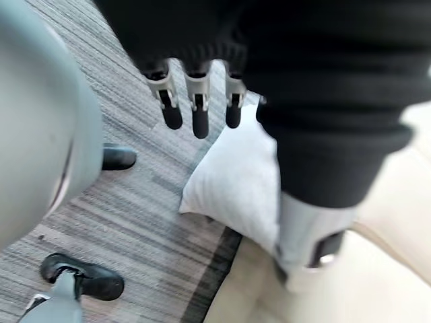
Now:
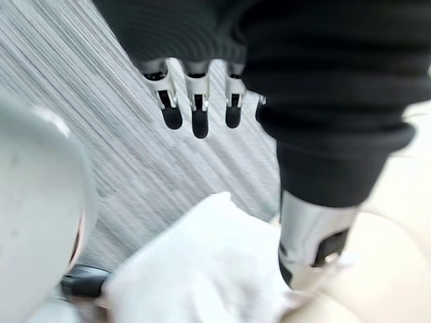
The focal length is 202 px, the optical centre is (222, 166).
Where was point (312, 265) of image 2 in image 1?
on the gripper
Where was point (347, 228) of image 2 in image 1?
on the gripper
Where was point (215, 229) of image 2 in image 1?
hidden
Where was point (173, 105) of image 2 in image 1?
on the gripper
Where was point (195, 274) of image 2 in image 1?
[259, 143]
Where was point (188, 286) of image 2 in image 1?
[257, 151]
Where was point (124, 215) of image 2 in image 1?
[174, 137]
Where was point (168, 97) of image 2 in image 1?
on the gripper
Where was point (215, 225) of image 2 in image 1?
hidden
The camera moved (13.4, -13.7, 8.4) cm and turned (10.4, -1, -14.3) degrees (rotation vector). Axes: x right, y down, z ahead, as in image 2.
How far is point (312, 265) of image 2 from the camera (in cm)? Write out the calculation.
In image 1: it moves with the camera, so can't triangulate
Depth ≈ 8.2 cm
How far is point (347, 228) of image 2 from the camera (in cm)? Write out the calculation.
In image 1: it moves with the camera, so can't triangulate
Depth ≈ 7.2 cm
